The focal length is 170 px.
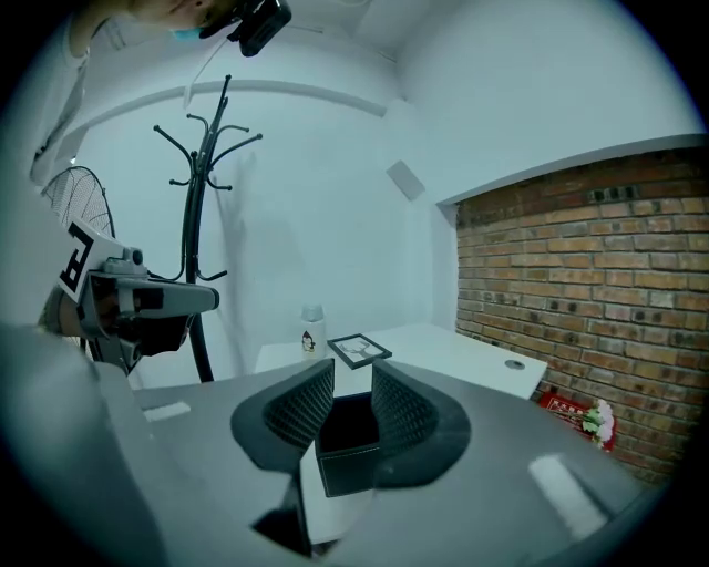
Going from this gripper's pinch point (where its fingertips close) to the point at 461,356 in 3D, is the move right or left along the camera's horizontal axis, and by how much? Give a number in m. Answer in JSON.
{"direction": "right", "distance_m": 0.351}

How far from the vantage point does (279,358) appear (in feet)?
1.549

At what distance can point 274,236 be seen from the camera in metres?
0.649

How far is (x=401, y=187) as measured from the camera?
85.3cm

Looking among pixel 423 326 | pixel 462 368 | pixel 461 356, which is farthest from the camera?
pixel 423 326

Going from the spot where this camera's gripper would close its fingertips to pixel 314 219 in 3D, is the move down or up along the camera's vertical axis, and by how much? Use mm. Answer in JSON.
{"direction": "up", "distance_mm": 310}

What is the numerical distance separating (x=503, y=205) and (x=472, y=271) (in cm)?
35.0

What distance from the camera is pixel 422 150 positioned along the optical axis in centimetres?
74.0

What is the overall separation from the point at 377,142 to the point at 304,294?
0.934 meters

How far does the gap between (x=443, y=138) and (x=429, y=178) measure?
228 mm

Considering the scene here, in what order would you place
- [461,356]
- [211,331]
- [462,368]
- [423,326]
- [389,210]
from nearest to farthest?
[462,368], [461,356], [211,331], [423,326], [389,210]

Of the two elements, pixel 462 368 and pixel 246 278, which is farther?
pixel 246 278

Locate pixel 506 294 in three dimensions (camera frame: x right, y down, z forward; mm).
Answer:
(668, 70, 577)

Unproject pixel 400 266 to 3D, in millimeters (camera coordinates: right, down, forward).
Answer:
(251, -62, 873)

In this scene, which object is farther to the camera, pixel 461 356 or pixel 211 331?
pixel 211 331

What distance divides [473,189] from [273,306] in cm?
99.3

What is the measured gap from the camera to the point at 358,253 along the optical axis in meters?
0.784

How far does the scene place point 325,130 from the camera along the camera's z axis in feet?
2.303

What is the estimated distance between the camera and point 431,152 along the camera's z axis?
2.386 ft

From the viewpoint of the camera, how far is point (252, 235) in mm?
617

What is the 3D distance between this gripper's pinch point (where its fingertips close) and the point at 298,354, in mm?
473

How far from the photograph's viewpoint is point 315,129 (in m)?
0.684

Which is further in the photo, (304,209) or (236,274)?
(304,209)

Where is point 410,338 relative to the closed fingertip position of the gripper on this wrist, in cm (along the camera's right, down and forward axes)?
(23.4, 18.7, 51.8)

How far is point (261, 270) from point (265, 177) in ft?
1.350

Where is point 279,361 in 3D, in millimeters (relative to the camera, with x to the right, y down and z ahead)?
(-223, 254, 452)

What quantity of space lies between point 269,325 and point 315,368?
0.662 meters
